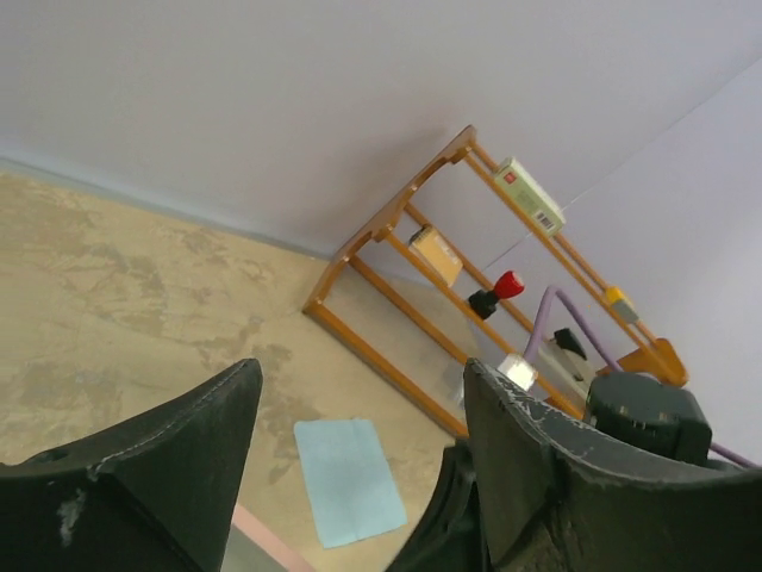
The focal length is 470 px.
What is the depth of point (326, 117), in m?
0.57
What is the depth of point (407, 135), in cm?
64.7
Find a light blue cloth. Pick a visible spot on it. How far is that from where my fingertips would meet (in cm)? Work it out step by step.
Where the fingertips would meet: pixel (361, 368), depth ≈ 14.8 cm
Light blue cloth: pixel (355, 501), depth ≈ 52.1 cm
Forward = object depth - fingertip depth = 52.1 - 14.8 = 37.3 cm
Right of the fingertips ≈ -2.8 cm
Down from the fingertips ≈ 21.3 cm
Distance = √(forward² + right² + down²) = √(37.3² + (-2.8)² + 21.3²) = 43.0 cm
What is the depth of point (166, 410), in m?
0.10
